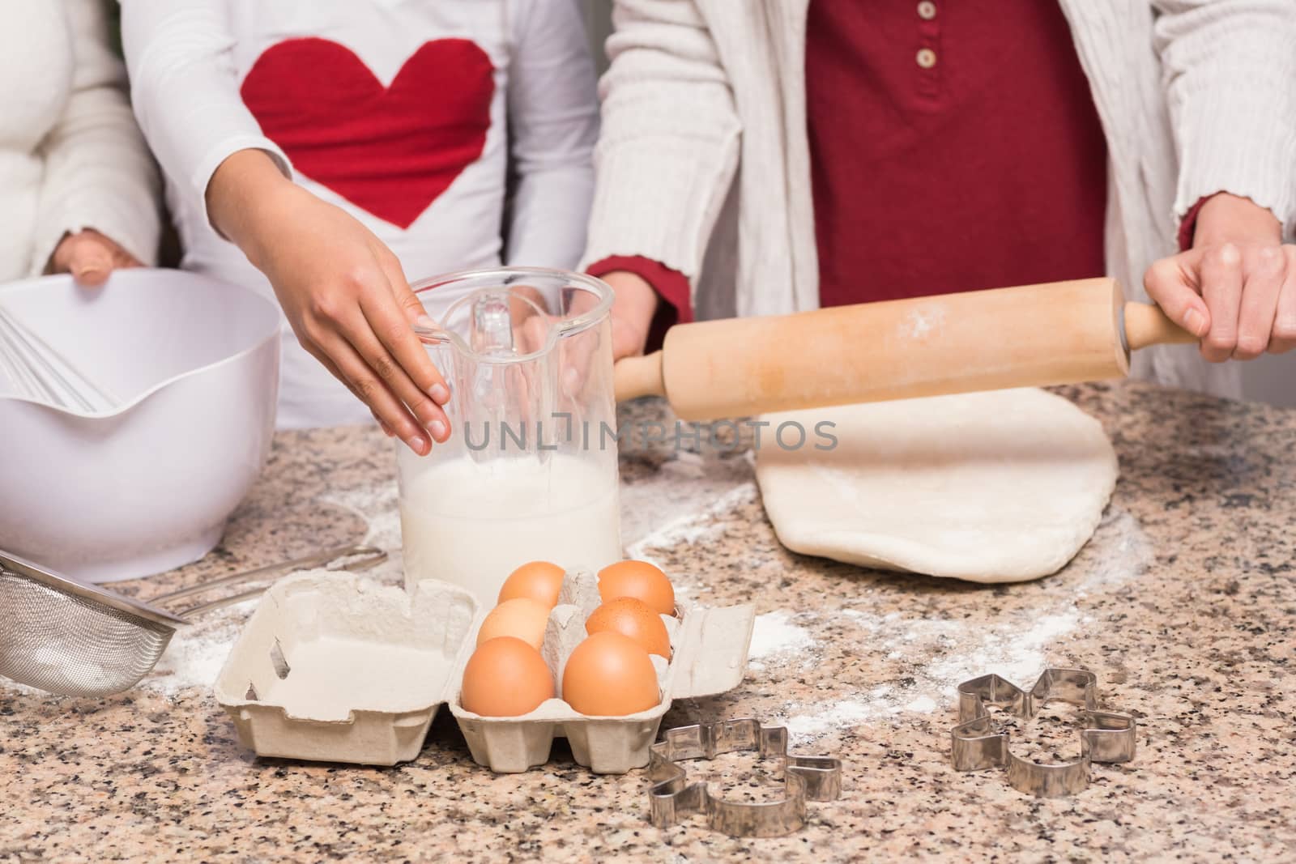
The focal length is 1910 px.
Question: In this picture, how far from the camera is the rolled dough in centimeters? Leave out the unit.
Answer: 120.1

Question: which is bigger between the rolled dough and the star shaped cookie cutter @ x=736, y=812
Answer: rolled dough

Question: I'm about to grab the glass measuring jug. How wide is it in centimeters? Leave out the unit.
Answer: 11.9

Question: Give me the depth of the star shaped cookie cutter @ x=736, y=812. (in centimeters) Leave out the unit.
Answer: 89.0

